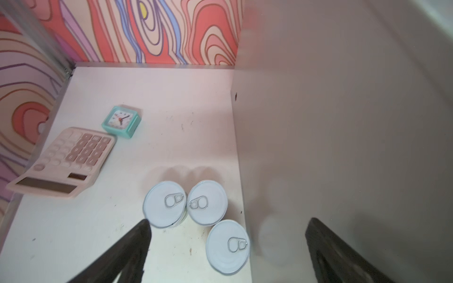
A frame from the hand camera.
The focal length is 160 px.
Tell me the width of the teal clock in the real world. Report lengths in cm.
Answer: 7.2
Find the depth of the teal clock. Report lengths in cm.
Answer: 38.4
